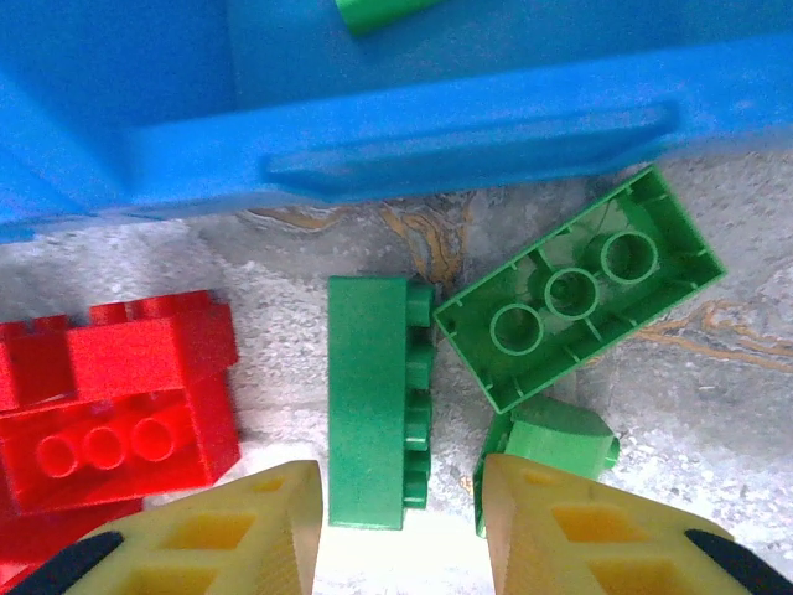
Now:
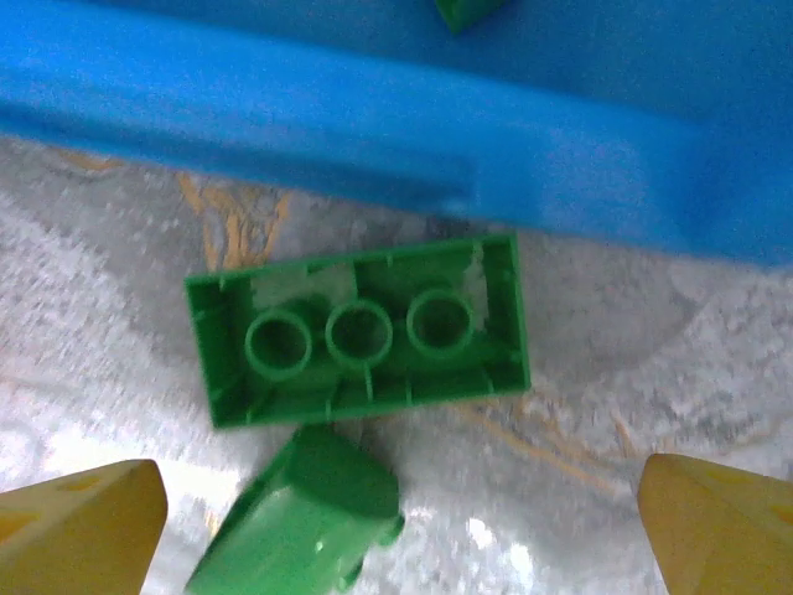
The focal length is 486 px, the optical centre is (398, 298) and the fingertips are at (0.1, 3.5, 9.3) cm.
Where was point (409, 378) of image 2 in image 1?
[621, 314]
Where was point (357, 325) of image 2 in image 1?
[565, 289]
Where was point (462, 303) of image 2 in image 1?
[639, 235]
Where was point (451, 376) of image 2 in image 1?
[655, 296]
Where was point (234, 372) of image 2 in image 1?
[481, 365]
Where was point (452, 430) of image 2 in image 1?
[653, 355]
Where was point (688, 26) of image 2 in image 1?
out of view
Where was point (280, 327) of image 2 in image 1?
[510, 313]
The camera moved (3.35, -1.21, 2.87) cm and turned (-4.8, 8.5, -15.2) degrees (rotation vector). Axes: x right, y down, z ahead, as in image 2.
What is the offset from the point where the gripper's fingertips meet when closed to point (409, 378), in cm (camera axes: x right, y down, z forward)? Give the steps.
In image 1: (621, 314)
Lens distortion: small
Without the rotation = (621, 314) rotated by (4.8, -8.5, 15.2) degrees = (533, 319)
Disparity in x = 533 − 409 = 124 px
Pixels from centre = 533 − 398 = 135 px
Depth = (focal length × move right − pixels from centre × move ahead) ÷ disparity = (486 × 3.35 − 135 × 2.87) ÷ 124 = (1628.1 − 387.45) ÷ 124 = 1240.65 ÷ 124 = 10.0 cm
Right of the camera = (x − centre x) × depth ÷ focal length = (409 − 398) × 10.0 ÷ 486 = 0.2 cm
Down from the camera = (y − centre y) × depth ÷ focal length = (378 − 298) × 10.0 ÷ 486 = 1.6 cm
Offset = (right, down, depth) − fingertips = (0.2, 1.6, 10.0) − (0.1, 3.5, 9.3) = (0.1, -1.9, 0.7) cm
Between the fingers? maybe
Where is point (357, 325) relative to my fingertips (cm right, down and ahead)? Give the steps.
In image 1: (565, 289)
Lens distortion: small
Without the rotation = (565, 289) rotated by (4.8, -8.5, 15.2) degrees = (491, 283)
Disparity in x = 491 − 357 = 134 px
Pixels from centre = 491 − 398 = 93 px
Depth = (focal length × move right − pixels from centre × move ahead) ÷ disparity = (486 × 3.35 − 93 × 2.87) ÷ 134 = (1628.1 − 266.91) ÷ 134 = 1361.19 ÷ 134 = 10.2 cm
Right of the camera = (x − centre x) × depth ÷ focal length = (357 − 398) × 10.2 ÷ 486 = -0.9 cm
Down from the camera = (y − centre y) × depth ÷ focal length = (325 − 298) × 10.2 ÷ 486 = 0.6 cm
Offset = (right, down, depth) − fingertips = (-0.9, 0.6, 10.2) − (0.1, 3.5, 9.3) = (-1.0, -2.9, 0.9) cm
Between the fingers? no
